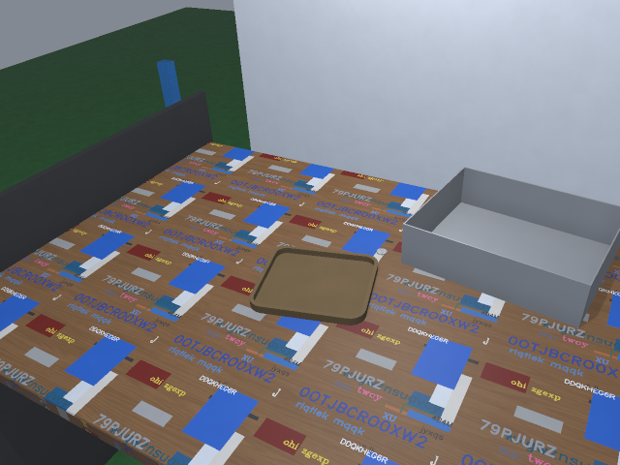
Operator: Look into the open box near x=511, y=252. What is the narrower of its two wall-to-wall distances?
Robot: 0.275 m.
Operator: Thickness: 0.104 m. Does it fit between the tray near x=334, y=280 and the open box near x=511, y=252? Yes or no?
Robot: No.
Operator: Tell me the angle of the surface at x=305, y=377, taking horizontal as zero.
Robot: 0°.
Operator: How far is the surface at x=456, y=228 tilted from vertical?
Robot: 90°.
